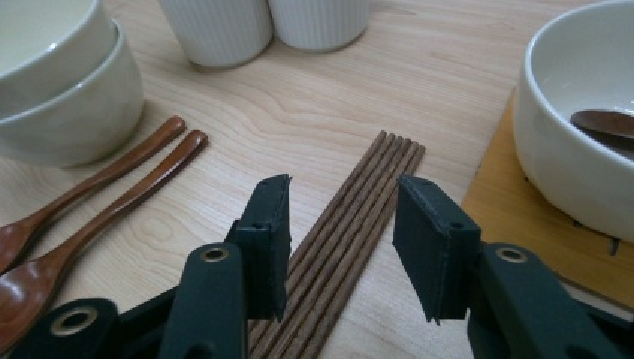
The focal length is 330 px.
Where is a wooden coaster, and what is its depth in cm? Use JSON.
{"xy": [521, 220], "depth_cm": 16.6}
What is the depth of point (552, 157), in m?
0.129
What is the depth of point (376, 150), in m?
0.206
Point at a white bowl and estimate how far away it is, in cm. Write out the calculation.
Location: (71, 130)
Opposite edges: (25, 161), (137, 69)
Span in pixels = √((137 − 25)² + (161 − 69)²) = 145 px
Actual span ≈ 9.1 cm
Depth = focal length × actual span ÷ span in pixels = 330 × 9.1 ÷ 145 = 20.7 cm
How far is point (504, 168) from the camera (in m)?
0.185
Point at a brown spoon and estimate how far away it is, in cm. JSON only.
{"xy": [32, 281], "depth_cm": 17.2}
